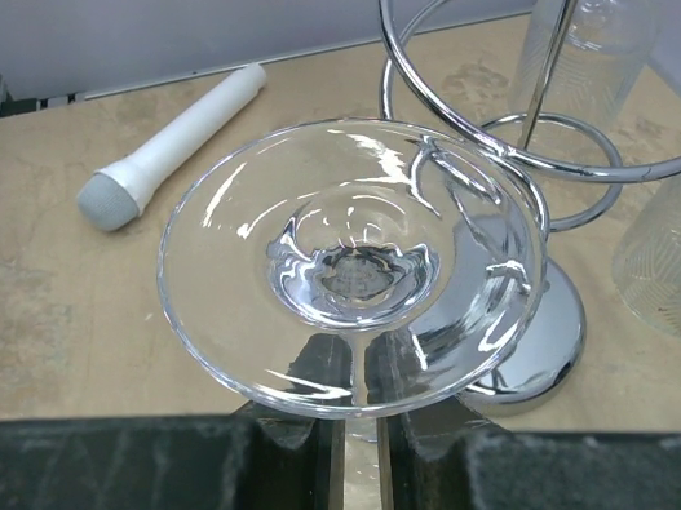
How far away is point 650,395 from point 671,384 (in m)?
0.020

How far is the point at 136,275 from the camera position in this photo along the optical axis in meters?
0.427

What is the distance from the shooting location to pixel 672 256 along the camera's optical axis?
8.30 inches

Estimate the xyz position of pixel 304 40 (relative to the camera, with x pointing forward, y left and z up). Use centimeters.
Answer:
(63.2, 4.4, 26.3)

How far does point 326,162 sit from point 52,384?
33.0 cm

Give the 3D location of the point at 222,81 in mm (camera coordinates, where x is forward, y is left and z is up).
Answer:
(520, 117, 173)

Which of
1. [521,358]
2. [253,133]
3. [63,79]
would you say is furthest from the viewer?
[63,79]

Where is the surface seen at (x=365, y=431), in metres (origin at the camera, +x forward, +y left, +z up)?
(0.345, -0.017, -0.122)

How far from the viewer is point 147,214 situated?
463 mm

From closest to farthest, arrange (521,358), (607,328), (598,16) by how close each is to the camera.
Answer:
(598,16) → (521,358) → (607,328)

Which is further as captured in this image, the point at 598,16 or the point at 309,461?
the point at 598,16

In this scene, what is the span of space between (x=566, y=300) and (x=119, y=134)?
448mm

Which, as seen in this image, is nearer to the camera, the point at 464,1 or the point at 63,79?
the point at 63,79

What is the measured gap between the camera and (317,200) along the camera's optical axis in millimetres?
146

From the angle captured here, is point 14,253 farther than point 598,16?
Yes

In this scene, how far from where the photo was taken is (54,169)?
0.502 metres

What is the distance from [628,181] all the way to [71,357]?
1.269ft

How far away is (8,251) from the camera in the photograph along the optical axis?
0.448m

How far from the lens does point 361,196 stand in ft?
0.478

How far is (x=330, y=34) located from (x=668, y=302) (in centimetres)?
53.1

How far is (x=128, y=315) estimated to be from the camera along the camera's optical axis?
1.331 feet

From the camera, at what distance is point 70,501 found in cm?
3.1

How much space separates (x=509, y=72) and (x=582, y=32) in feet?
1.010
